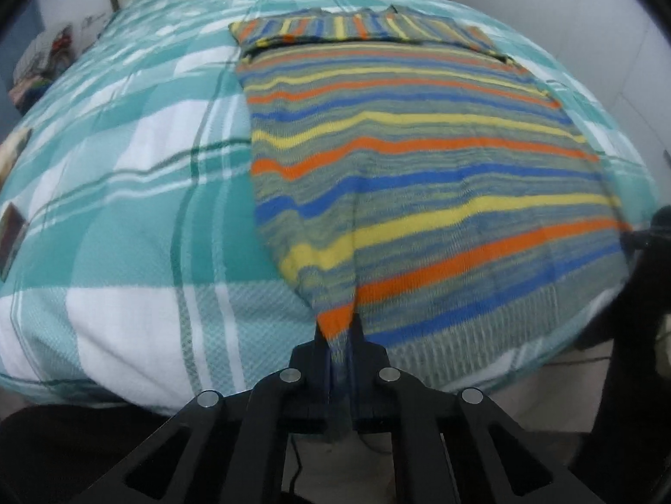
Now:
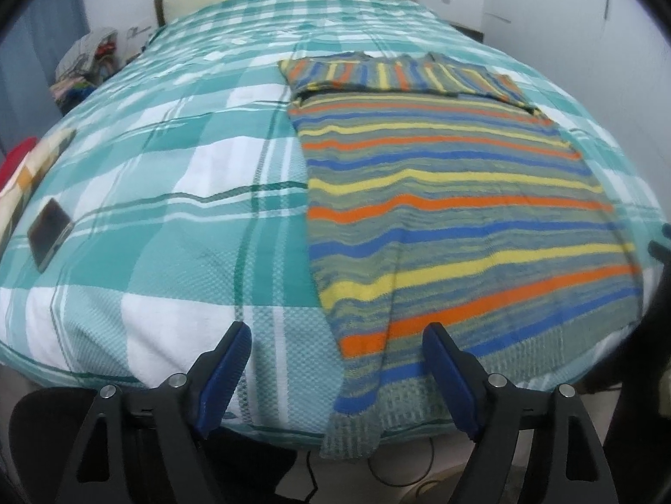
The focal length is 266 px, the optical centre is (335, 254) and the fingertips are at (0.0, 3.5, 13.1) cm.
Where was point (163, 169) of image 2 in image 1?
[106, 148]
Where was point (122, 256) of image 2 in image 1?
[65, 248]
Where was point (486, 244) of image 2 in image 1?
[463, 190]
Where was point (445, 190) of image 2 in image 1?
[410, 132]
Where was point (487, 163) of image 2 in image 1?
[458, 105]
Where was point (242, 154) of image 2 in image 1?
[184, 119]
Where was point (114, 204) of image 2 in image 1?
[61, 195]
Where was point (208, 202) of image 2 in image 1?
[148, 175]
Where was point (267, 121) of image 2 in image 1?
[213, 83]
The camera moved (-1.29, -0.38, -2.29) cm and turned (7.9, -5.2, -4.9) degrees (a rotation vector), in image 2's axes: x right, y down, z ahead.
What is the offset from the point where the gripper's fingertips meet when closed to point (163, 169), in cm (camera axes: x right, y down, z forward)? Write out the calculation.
Match in image 1: (106, 148)
Lens distortion: too large to triangulate
Depth ≈ 20.8 cm
Right of the camera ≈ -16.6 cm
Down from the camera ≈ -8.3 cm
From the fingertips = (right, down, depth) − fingertips = (-16.6, -8.3, 20.8) − (0.0, 3.5, 13.1) = (-16.6, -11.8, 7.7) cm
Would the fingertips close on that exact spot? no
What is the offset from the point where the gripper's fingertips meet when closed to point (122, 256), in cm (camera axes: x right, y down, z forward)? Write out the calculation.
Match in image 1: (65, 248)
Lens distortion: too large to triangulate
Depth ≈ 15.0 cm
Right of the camera ≈ -15.8 cm
Down from the camera ≈ 0.1 cm
From the fingertips = (right, down, depth) − fingertips = (-15.8, 0.1, 15.0) − (0.0, 3.5, 13.1) = (-15.8, -3.4, 1.9) cm
Would the fingertips close on that exact spot? no
